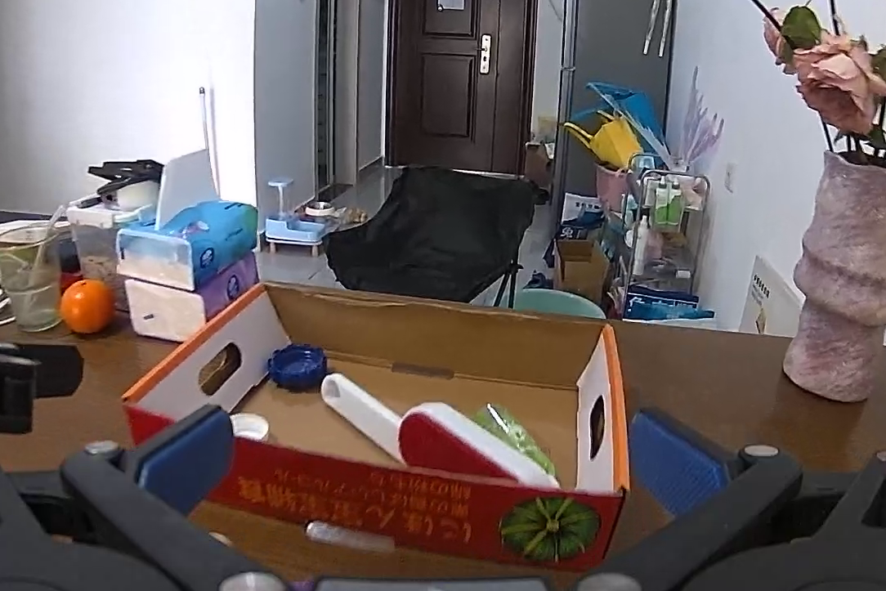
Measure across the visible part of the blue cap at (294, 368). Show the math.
Actual size ≈ 5.6 cm
Opposite edges: (266, 368), (328, 368)
Size in pixels = 328 - 266 = 62 px
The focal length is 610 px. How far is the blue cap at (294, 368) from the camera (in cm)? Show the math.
Distance = focal length * actual size / size in pixels = 610 * 5.6 / 62 = 55.1 cm
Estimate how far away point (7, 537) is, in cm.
5.4
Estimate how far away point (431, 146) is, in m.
4.923
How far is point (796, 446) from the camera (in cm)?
45.5
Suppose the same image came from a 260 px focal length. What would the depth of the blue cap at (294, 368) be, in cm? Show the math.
Distance = focal length * actual size / size in pixels = 260 * 5.6 / 62 = 23.5 cm
